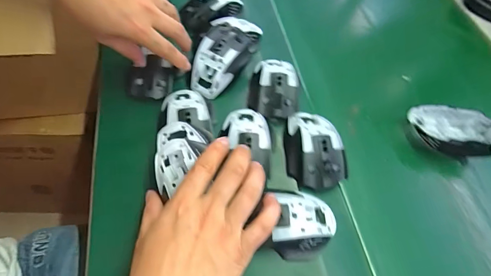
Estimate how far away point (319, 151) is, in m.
0.39
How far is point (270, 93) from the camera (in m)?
0.44
